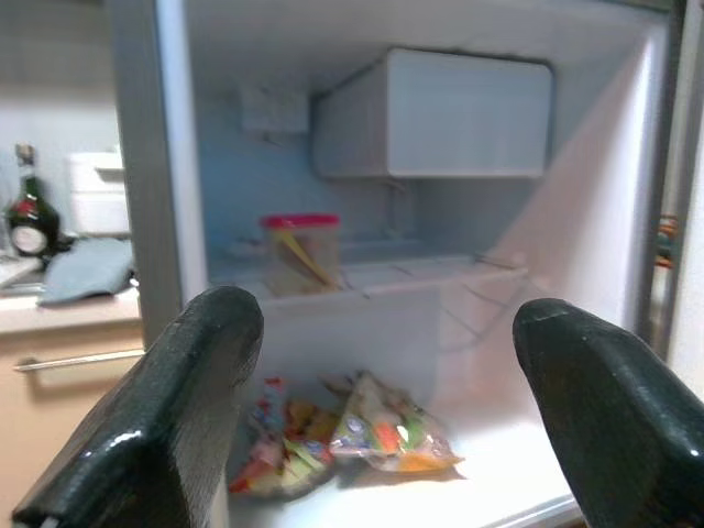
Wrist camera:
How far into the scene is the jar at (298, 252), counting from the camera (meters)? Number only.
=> 0.401
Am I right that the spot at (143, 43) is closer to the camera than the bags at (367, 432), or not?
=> Yes
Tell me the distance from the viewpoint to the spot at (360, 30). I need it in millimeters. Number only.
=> 359
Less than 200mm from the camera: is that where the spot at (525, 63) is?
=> No
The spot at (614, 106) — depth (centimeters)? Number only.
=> 40.1
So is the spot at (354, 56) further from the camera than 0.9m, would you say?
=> No
